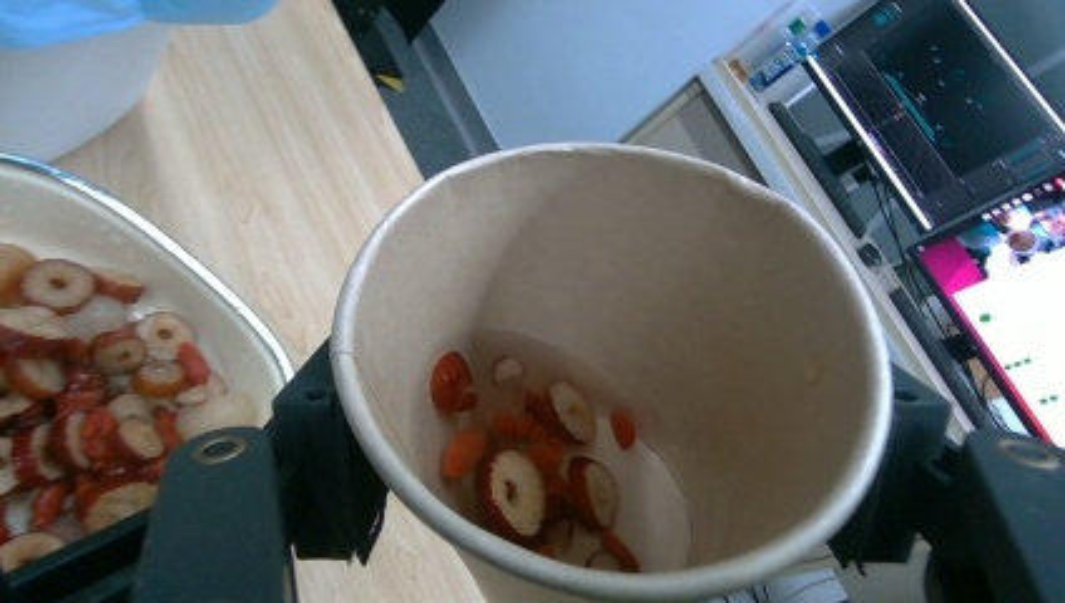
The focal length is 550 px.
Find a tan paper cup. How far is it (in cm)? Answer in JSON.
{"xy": [604, 260], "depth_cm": 12.4}
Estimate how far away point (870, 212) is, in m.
1.683
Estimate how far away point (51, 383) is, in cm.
15.4
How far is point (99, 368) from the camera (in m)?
0.170
